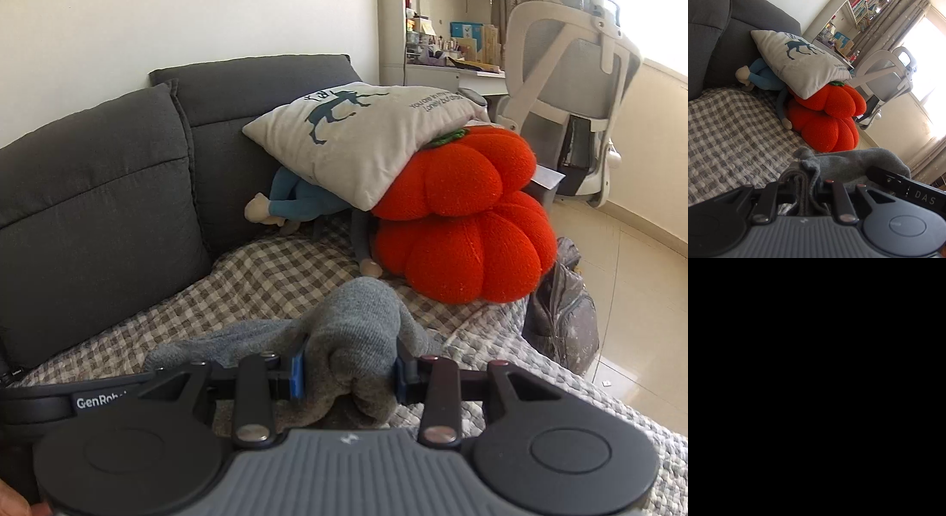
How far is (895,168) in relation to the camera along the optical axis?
0.574 feet

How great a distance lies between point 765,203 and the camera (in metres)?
0.066

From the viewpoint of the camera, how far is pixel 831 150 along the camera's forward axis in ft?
1.907

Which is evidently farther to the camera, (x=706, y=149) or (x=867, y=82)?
(x=867, y=82)

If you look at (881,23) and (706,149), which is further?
(881,23)

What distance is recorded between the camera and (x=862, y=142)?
2.221 meters

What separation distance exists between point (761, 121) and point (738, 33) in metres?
0.375

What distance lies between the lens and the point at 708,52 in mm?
342

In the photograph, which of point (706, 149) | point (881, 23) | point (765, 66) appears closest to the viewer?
point (706, 149)

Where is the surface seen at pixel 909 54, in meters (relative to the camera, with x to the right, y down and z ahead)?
(0.648, -0.524, 0.782)

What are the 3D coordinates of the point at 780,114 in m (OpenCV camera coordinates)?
(-0.147, -0.062, 0.587)

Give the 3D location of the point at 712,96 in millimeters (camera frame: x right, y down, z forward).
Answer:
(-354, -121, 410)

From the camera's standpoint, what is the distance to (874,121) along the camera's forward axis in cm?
226.8

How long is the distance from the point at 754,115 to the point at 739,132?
0.349 ft

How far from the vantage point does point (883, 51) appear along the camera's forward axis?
0.785 metres

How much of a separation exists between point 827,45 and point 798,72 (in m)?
0.897

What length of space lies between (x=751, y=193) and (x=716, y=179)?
28.5 cm

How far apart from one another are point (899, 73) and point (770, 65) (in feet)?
2.692

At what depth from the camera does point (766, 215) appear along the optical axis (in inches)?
2.22

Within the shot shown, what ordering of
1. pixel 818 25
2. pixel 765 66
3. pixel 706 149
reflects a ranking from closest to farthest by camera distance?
1. pixel 706 149
2. pixel 765 66
3. pixel 818 25

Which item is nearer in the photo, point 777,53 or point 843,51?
point 777,53

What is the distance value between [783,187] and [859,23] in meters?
2.129

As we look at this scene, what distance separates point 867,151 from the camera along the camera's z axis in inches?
7.36
